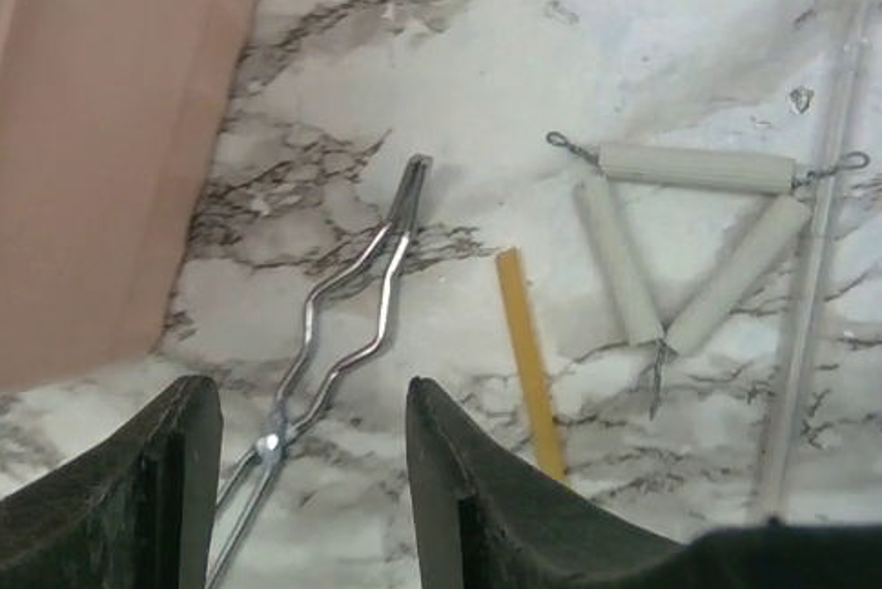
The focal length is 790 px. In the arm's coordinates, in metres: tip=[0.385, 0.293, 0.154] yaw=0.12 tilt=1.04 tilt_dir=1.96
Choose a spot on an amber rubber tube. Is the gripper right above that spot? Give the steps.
Amber rubber tube: at (507, 261)
Spot straight below the gripper: (487, 387)
Error right in the picture ~ 0.009 m
Error up in the picture ~ 0.042 m
Picture right, in the arm's axes = (cos(yaw), sin(yaw)) = (cos(0.12), sin(0.12)) = (0.993, 0.120)
Picture up, in the arm's axes = (-sin(yaw), cos(yaw)) = (-0.120, 0.993)
Move = error right * picture right + error up * picture up = 0.009 * (0.993, 0.120) + 0.042 * (-0.120, 0.993) = (0.004, 0.043) m
Target = tip + move = (0.385, 0.293) + (0.004, 0.043) = (0.389, 0.336) m
Distance to move = sqrt(0.004**2 + 0.043**2) = 0.043 m
Lined up (within 0.02 m)? 0.043 >= 0.02, so no
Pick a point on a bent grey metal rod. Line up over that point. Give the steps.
Bent grey metal rod: at (287, 425)
Spot straight below the gripper: (487, 387)
Error right in the picture ~ -0.077 m
Error up in the picture ~ -0.014 m
Picture right, in the arm's axes = (cos(yaw), sin(yaw)) = (cos(0.12), sin(0.12)) = (0.993, 0.120)
Picture up, in the arm's axes = (-sin(yaw), cos(yaw)) = (-0.120, 0.993)
Move = error right * picture right + error up * picture up = -0.077 * (0.993, 0.120) + (-0.014) * (-0.120, 0.993) = (-0.075, -0.023) m
Target = tip + move = (0.385, 0.293) + (-0.075, -0.023) = (0.310, 0.270) m
Distance to move = sqrt((-0.075)**2 + (-0.023)**2) = 0.078 m
Lined up already (within 0.02 m)? 0.078 >= 0.02, so no
